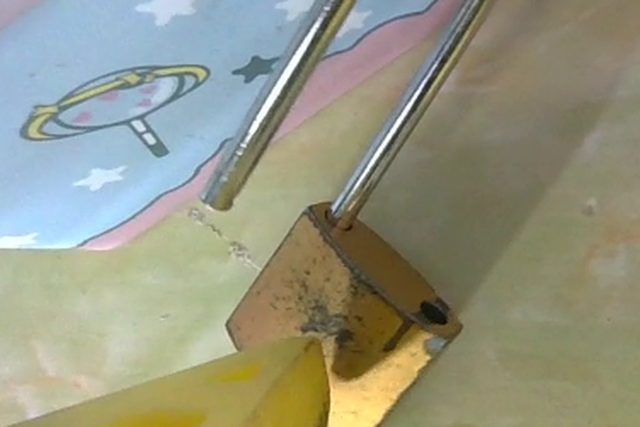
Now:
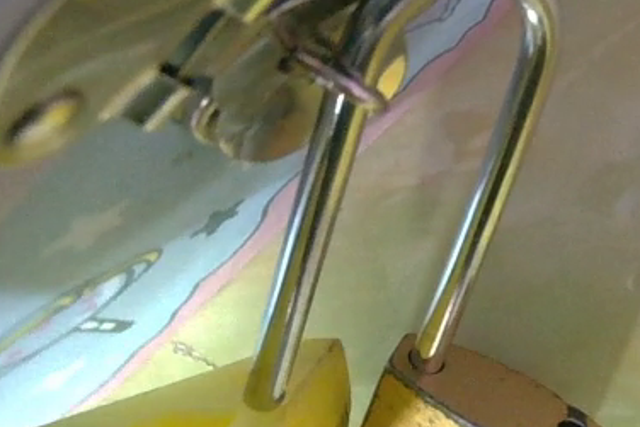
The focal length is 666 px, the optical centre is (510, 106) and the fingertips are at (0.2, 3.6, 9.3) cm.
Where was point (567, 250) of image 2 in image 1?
[538, 170]
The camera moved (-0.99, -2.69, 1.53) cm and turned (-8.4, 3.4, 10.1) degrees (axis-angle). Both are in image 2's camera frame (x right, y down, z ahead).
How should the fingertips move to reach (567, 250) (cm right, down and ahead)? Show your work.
Same point in image 1: (538, 170)
Lens distortion: small
Without the rotation = (538, 170) rotated by (8.4, -3.4, -10.1) degrees = (501, 70)
Parallax in y = 70 − 250 = -180 px
Pixels from centre = 70 − 106 = -36 px
Depth = (focal length × move down − pixels from centre × move ahead) / parallax = (666 × (-2.69) − (-36) × 1.53) / (-180) = (-1791.54 − (-55.08)) / (-180) = -1736.46 / (-180) = 9.6 cm
Right of the camera = (x − centre x) × depth / focal length = (567 − 510) × 9.6 / 666 = 0.8 cm
Down from the camera = (y − centre y) × depth / focal length = (250 − 106) × 9.6 / 666 = 2.1 cm
Offset = (right, down, depth) − fingertips = (0.8, 2.1, 9.6) − (0.2, 3.6, 9.3) = (0.6, -1.5, 0.3) cm
Between the fingers? maybe
